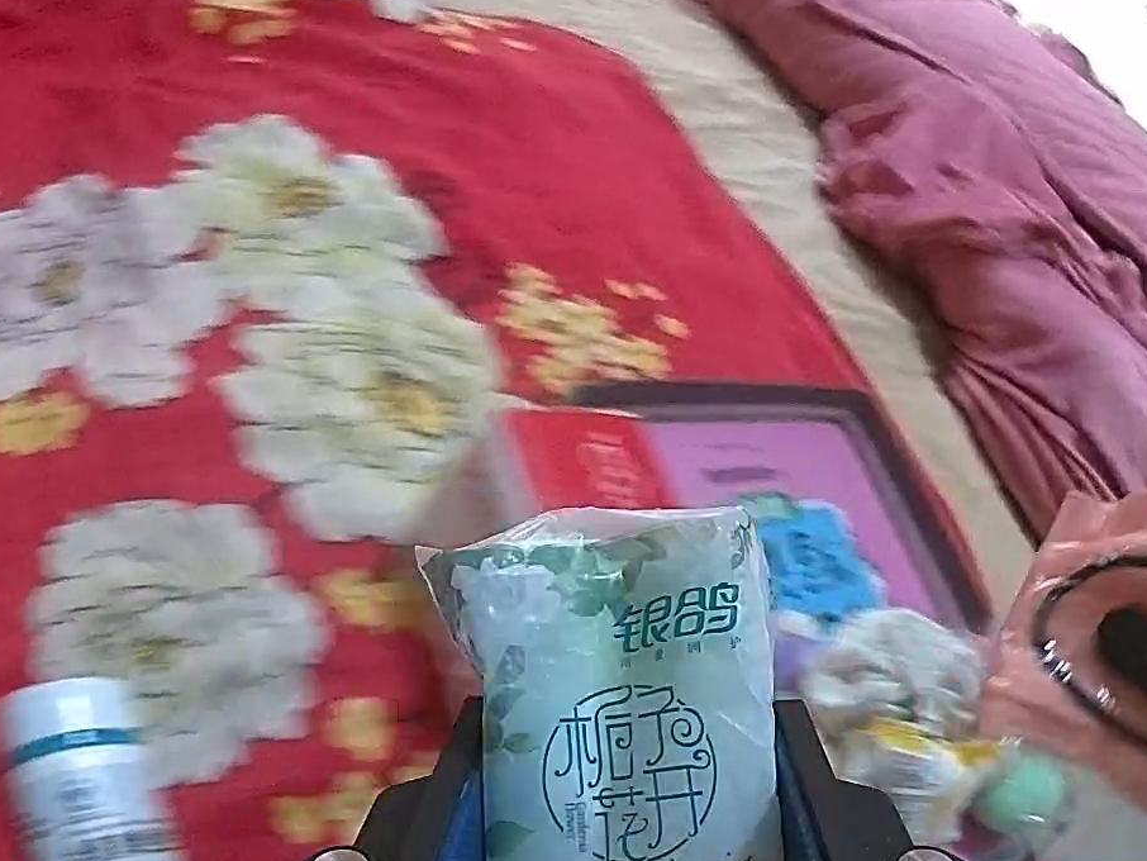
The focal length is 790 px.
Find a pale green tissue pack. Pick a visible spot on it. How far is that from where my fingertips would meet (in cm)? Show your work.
Where the fingertips would meet: at (641, 720), depth ≈ 13.1 cm
Pale green tissue pack: at (626, 765), depth ≈ 9.7 cm
Ahead = object depth - fingertip depth = 9.7 - 13.1 = -3.4 cm
Right of the fingertips ≈ -0.2 cm
Down from the fingertips ≈ -0.3 cm
Distance = √(ahead² + right² + down²) = √((-3.4)² + (-0.2)² + (-0.3)²) = 3.4 cm
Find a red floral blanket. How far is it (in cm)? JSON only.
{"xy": [24, 284], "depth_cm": 26.9}
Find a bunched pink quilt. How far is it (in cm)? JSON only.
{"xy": [1037, 220], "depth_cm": 58.5}
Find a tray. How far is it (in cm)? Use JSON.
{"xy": [784, 461], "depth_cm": 45.1}
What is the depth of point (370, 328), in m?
0.357
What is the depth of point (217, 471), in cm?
27.5
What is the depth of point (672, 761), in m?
0.098
